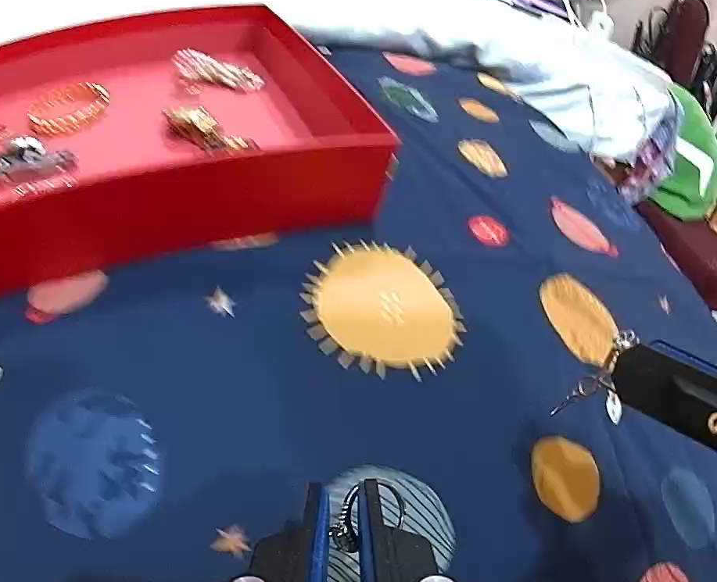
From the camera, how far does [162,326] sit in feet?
0.581

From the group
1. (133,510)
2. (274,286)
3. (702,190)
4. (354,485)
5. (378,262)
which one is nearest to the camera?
(133,510)

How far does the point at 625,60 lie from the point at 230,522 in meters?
0.789

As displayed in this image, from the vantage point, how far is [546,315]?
0.742 ft

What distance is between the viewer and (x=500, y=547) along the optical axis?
14.6 centimetres

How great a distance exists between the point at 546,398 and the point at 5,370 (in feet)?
0.736

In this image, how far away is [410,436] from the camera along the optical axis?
169 millimetres

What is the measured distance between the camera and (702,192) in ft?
3.289

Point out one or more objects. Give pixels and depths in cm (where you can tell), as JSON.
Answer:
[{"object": "small silver ring", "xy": [344, 528]}, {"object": "planet-print bedspread", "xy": [186, 364], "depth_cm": 16.9}, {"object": "gold bangle", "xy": [69, 106]}, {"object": "pale chain", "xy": [217, 71]}, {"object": "red tray", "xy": [139, 231], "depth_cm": 18.4}]

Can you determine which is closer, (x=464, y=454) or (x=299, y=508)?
(x=299, y=508)

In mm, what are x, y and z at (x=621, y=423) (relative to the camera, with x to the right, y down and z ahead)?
(123, 57, 193)

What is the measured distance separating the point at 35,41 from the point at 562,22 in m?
0.869

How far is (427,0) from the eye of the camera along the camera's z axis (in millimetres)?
537

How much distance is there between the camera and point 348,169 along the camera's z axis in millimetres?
208

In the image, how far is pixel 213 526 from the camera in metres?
0.133

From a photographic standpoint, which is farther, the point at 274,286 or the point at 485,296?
the point at 485,296

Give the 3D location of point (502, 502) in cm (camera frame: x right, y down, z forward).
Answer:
(5.4, 7.6, 15.8)

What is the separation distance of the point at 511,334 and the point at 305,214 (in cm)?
10.9
